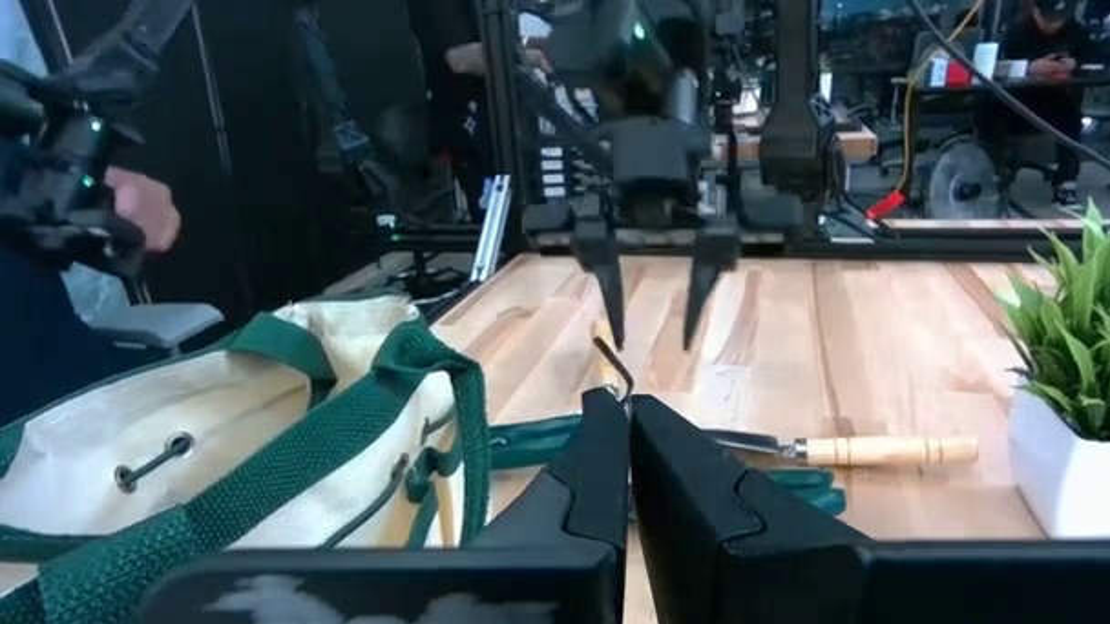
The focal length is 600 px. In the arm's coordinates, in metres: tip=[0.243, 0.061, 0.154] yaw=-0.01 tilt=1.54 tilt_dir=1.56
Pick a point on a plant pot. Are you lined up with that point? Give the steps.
Plant pot: pixel (1092, 484)
Going straight down, the gripper lands: below the image
Error right in the image ≈ 0.207 m
Error up in the image ≈ 0.124 m
Image right, in the arm's axes = (cos(yaw), sin(yaw)) = (cos(-0.01), sin(-0.01)) = (1.000, -0.010)
Image up, in the arm's axes = (-sin(yaw), cos(yaw)) = (0.010, 1.000)
Move = error right × image right + error up × image up = 0.207 × (1.000, -0.010) + 0.124 × (0.010, 1.000) = (0.208, 0.122) m
Target = tip + move = (0.243, 0.061) + (0.208, 0.122) = (0.451, 0.183) m
Distance to move = √(0.208² + 0.122²) = 0.241 m
Lined up (within 0.02 m)? 0.241 ≥ 0.02, so no
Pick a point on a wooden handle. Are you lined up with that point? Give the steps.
Wooden handle: pixel (862, 449)
Going straight down, the gripper lands: below the image
Error right in the image ≈ 0.141 m
Error up in the image ≈ 0.204 m
Image right, in the arm's axes = (cos(yaw), sin(yaw)) = (cos(-0.01), sin(-0.01)) = (1.000, -0.010)
Image up, in the arm's axes = (-sin(yaw), cos(yaw)) = (0.010, 1.000)
Move = error right × image right + error up × image up = 0.141 × (1.000, -0.010) + 0.204 × (0.010, 1.000) = (0.143, 0.203) m
Target = tip + move = (0.243, 0.061) + (0.143, 0.203) = (0.386, 0.264) m
Distance to move = √(0.143² + 0.203²) = 0.248 m
Lined up (within 0.02 m)? 0.248 ≥ 0.02, so no
